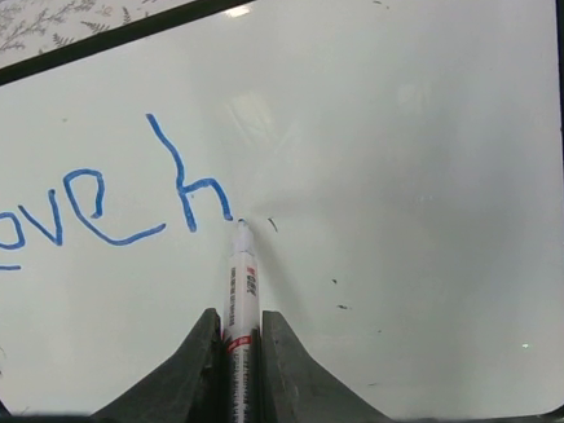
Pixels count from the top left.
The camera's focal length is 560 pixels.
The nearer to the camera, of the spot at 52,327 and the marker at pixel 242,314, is the marker at pixel 242,314.
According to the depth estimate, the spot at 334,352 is 244 millimetres from the camera.
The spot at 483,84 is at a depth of 182 millimetres.
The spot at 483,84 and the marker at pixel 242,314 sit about 107 millimetres from each other.
